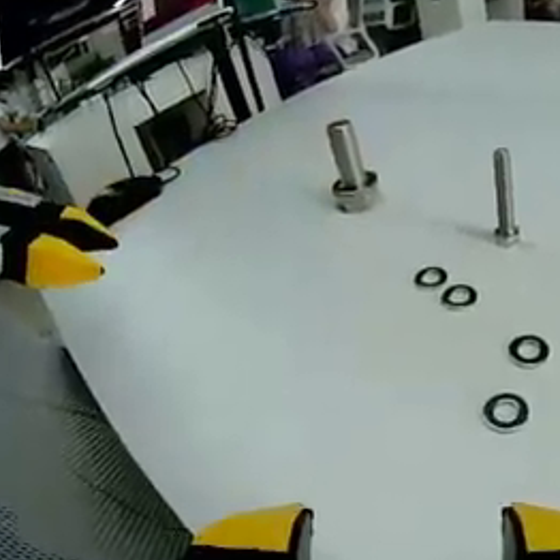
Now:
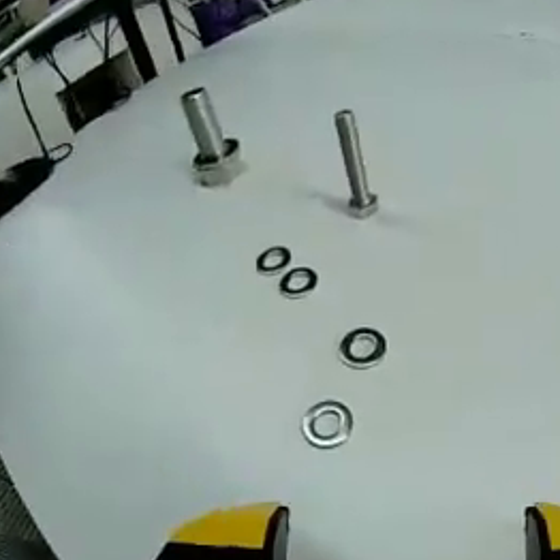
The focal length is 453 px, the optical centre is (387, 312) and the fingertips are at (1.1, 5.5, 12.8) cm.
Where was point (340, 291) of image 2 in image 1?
[499, 305]
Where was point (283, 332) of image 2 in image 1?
[449, 338]
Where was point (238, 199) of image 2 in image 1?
[375, 226]
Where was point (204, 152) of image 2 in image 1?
[344, 180]
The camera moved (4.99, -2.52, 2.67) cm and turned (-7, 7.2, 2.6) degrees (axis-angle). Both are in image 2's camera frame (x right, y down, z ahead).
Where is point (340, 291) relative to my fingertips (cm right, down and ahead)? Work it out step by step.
Same point in image 1: (499, 305)
Lens distortion: small
Corrected for the turn = (499, 305) rotated by (7, -7.2, -2.6) degrees = (439, 246)
Parallax in x = 439 - 340 = 99 px
Pixels from centre = 439 - 387 = 52 px
Depth = (focal length * move right - pixels from centre * move ahead) / parallax = (453 * 4.99 - 52 * 2.67) / 99 = (2260.47 - 138.84) / 99 = 2121.63 / 99 = 21.4 cm
Right of the camera = (x - centre x) * depth / focal length = (340 - 387) * 21.4 / 453 = -2.2 cm
Down from the camera = (y - centre y) * depth / focal length = (291 - 312) * 21.4 / 453 = -1.0 cm
From the fingertips = (right, down, depth) - fingertips = (-2.2, -1.0, 21.4) - (1.1, 5.5, 12.8) = (-3.3, -6.5, 8.6) cm
Between the fingers? no
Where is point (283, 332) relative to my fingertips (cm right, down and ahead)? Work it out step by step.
Same point in image 1: (449, 338)
Lens distortion: small
Corrected for the turn = (449, 338) rotated by (7, -7.2, -2.6) degrees = (392, 281)
Parallax in x = 392 - 283 = 109 px
Pixels from centre = 392 - 387 = 5 px
Depth = (focal length * move right - pixels from centre * move ahead) / parallax = (453 * 4.99 - 5 * 2.67) / 109 = (2260.47 - 13.35) / 109 = 2247.12 / 109 = 20.6 cm
Right of the camera = (x - centre x) * depth / focal length = (283 - 387) * 20.6 / 453 = -4.7 cm
Down from the camera = (y - centre y) * depth / focal length = (332 - 312) * 20.6 / 453 = 0.9 cm
From the fingertips = (right, down, depth) - fingertips = (-4.7, 0.9, 20.6) - (1.1, 5.5, 12.8) = (-5.8, -4.6, 7.8) cm
Between the fingers? no
